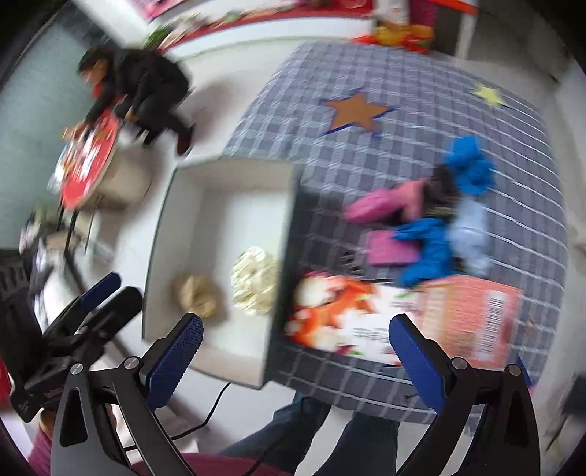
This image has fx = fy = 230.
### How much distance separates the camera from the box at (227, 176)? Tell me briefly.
Roughly 33.3 cm.

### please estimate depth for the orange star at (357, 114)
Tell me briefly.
About 36.3 cm from the camera.

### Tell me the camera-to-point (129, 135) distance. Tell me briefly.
Depth: 145.5 cm.

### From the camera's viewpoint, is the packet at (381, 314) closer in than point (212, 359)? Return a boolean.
true

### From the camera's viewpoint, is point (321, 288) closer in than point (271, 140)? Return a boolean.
true

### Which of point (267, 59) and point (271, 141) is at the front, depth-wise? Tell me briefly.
Point (271, 141) is closer.

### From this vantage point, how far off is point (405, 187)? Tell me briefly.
Close to 27.8 cm.

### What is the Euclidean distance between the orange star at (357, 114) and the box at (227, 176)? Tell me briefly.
I'd say 26.8 cm.

